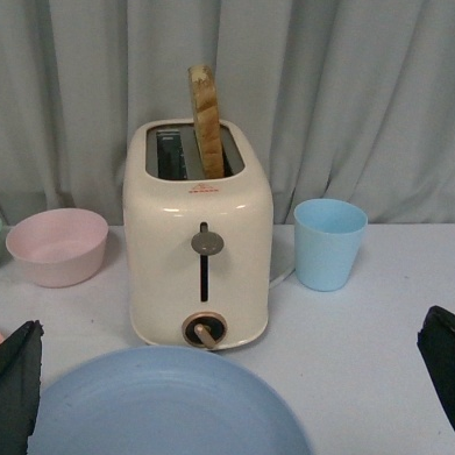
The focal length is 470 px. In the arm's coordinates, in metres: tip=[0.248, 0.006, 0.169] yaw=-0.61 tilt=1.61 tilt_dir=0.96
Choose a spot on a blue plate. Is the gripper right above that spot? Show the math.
Blue plate: at (164, 425)
Going straight down, the gripper lands: below the picture
Offset right in the picture ≈ -0.024 m
Offset up in the picture ≈ 0.169 m
Picture right, in the arm's axes = (cos(yaw), sin(yaw)) = (cos(-0.61), sin(-0.61)) = (0.820, -0.573)
Picture up, in the arm's axes = (-sin(yaw), cos(yaw)) = (0.573, 0.820)
Move = offset right × picture right + offset up × picture up = -0.024 × (0.820, -0.573) + 0.169 × (0.573, 0.820) = (0.077, 0.152) m
New position = tip + move = (0.248, 0.006) + (0.077, 0.152) = (0.325, 0.158) m
Length of the move = √(0.077² + 0.152²) = 0.170 m
Lined up (within 0.02 m)? 0.170 ≥ 0.02, so no
